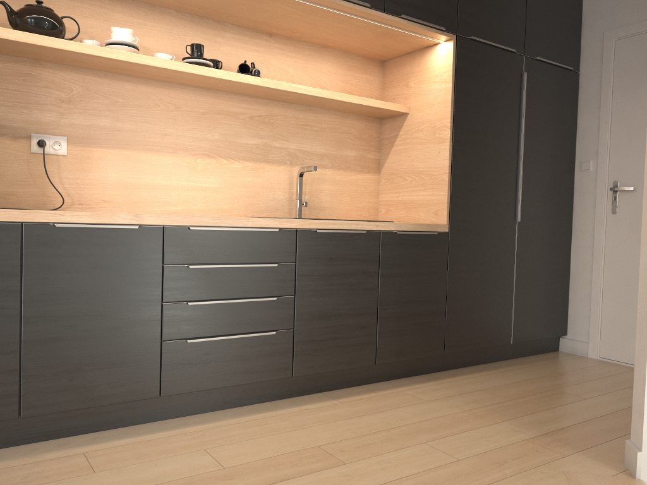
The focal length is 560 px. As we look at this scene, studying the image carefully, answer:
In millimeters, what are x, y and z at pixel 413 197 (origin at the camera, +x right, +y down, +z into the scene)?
(538, -266, 3347)

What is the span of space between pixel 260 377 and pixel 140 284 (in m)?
0.69

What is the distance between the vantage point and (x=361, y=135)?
351 cm

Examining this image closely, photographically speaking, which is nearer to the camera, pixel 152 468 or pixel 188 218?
pixel 152 468

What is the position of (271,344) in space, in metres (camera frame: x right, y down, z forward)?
(-0.24, 0.46, 2.53)

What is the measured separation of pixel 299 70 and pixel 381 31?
0.52 m

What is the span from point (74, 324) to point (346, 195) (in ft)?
6.09

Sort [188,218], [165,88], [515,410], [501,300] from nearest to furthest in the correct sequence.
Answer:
[188,218] → [515,410] → [165,88] → [501,300]

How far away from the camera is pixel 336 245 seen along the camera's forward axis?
271cm

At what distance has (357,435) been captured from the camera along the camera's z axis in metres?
2.22

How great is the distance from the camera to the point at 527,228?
3.54 meters

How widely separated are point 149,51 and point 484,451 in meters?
2.34

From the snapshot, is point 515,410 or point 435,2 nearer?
point 515,410

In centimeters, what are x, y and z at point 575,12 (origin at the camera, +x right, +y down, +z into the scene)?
(168, -153, 372)

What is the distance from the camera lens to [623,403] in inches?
108

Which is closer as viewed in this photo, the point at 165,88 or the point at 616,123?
the point at 165,88

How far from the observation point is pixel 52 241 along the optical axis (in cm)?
200

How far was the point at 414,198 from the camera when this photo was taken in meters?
3.34

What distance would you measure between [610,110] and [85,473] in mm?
3555

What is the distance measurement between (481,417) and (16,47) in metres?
2.51

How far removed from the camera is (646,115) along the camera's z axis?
11.2 ft

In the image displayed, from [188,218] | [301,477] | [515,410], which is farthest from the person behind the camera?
[515,410]

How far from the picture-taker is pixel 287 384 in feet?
8.68
